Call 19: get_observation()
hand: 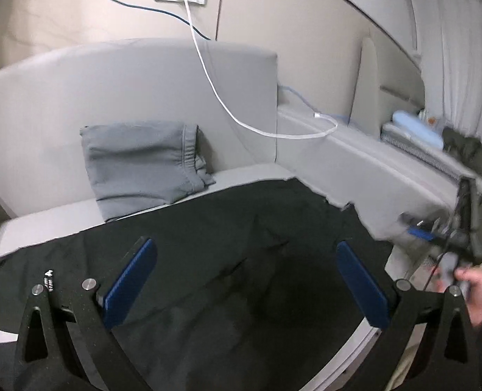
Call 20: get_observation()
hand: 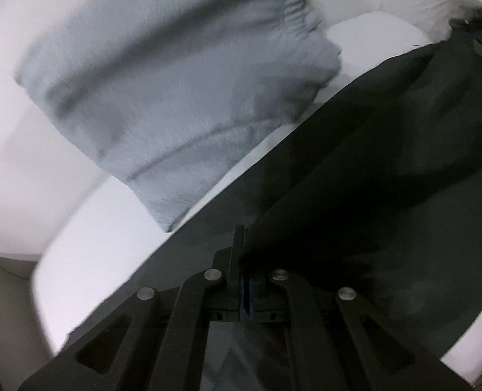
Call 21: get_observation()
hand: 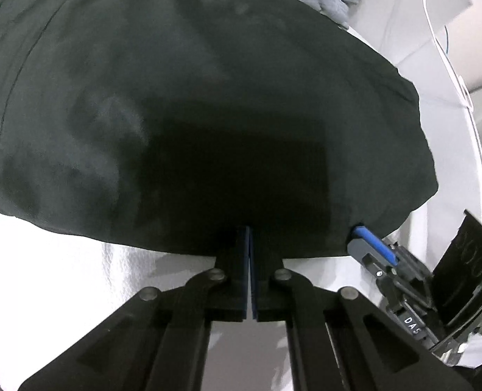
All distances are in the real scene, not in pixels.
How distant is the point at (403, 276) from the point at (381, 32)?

About 0.594 metres apart.

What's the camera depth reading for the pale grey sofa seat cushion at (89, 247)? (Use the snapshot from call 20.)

Roughly 0.256 metres from the viewpoint.

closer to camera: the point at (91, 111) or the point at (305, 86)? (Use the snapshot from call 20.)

Looks like the point at (91, 111).

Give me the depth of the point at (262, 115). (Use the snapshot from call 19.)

Approximately 0.700 metres.

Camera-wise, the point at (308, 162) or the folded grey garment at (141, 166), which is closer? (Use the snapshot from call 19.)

I'd say the folded grey garment at (141, 166).

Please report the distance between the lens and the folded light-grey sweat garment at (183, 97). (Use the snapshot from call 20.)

0.190 metres or so.

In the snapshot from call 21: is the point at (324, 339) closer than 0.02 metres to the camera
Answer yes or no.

No

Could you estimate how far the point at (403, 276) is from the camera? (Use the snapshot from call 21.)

Depth: 0.119 metres.

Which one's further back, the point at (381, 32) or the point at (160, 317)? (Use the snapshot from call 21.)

The point at (381, 32) is farther.

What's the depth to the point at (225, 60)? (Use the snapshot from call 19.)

Close to 0.558 metres.

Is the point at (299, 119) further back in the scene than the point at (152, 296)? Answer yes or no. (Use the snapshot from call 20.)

Yes

